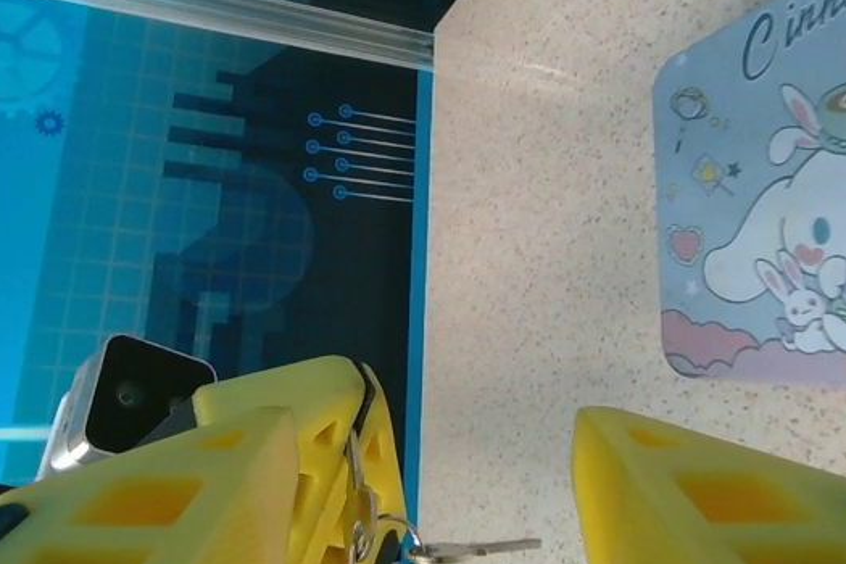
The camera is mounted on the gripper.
The light blue cartoon-print tin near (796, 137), left of the hand or right of it? right
what's the forward distance to the light blue cartoon-print tin from the fingertips along the gripper's axis
Round it. 0.12 m
